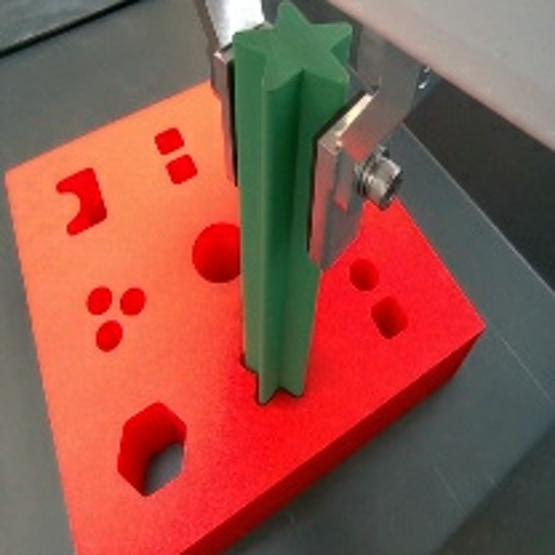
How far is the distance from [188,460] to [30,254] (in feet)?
0.47

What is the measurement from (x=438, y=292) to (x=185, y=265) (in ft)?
0.50

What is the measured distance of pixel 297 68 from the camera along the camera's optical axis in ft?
0.39

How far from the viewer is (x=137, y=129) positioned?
30.5 centimetres

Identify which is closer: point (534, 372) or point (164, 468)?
point (164, 468)

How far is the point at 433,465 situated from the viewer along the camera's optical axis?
0.835ft

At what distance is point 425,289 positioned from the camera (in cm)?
24.9

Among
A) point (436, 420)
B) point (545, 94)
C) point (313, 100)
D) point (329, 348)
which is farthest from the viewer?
point (436, 420)

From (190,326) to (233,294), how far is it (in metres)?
0.03

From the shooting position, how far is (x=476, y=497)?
0.25 metres

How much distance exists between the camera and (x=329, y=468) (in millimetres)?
244

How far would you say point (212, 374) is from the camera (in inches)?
8.82

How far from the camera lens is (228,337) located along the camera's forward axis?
0.23 meters

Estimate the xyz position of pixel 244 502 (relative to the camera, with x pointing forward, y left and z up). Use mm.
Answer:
(197, 16, -81)

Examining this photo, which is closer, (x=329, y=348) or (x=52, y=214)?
(x=329, y=348)

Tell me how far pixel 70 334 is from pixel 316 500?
15.9cm

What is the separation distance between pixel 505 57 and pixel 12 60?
491mm

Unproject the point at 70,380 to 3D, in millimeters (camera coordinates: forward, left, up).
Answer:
(221, 111, -42)

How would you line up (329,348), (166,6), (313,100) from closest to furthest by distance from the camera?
1. (313,100)
2. (329,348)
3. (166,6)

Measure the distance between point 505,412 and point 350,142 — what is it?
0.22 m

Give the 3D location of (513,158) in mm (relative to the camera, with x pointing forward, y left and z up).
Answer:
(303, -171, 65)

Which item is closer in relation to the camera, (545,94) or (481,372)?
(545,94)

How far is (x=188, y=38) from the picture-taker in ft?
1.43
